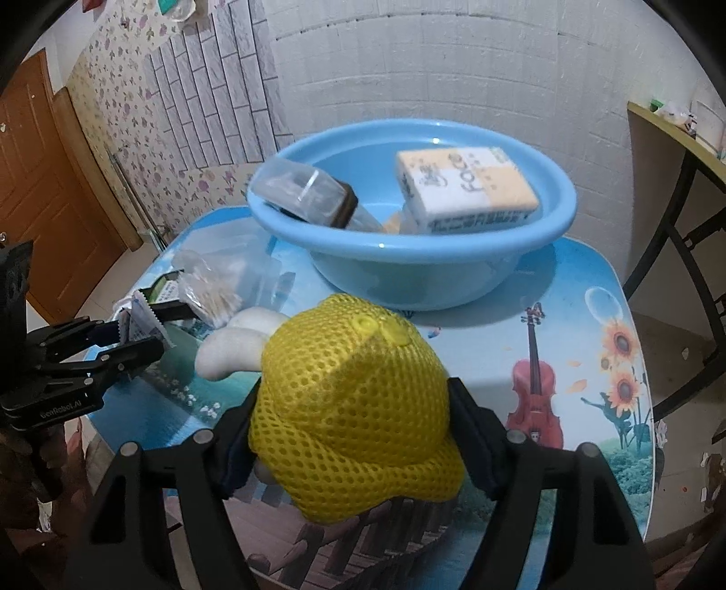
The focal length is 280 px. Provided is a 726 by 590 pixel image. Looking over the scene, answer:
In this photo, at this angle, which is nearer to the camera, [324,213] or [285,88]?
[324,213]

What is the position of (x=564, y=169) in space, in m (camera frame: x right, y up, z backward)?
(0.490, 0.328, -0.475)

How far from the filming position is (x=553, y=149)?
1.487 feet

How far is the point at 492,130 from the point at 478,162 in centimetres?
56.3

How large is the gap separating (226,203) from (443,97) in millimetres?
912

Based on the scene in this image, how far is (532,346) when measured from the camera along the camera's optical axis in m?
0.18

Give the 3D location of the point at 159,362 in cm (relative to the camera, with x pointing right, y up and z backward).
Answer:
(-18.4, -5.2, -20.5)

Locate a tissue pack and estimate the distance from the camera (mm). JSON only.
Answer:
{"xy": [468, 191], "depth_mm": 106}

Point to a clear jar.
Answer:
(309, 193)

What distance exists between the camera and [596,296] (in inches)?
7.63

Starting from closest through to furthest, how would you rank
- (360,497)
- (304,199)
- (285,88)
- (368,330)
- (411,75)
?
(360,497) → (368,330) → (304,199) → (411,75) → (285,88)

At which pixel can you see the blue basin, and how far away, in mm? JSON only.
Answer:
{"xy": [409, 277], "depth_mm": 156}

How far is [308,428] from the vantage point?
0.08 meters

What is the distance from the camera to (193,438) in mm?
69

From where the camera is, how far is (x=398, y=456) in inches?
3.18

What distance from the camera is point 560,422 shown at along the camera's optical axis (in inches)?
5.33

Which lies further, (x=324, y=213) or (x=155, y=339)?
(x=155, y=339)

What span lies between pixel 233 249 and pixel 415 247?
205mm

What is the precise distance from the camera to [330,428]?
76mm

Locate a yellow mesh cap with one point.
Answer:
[350,381]
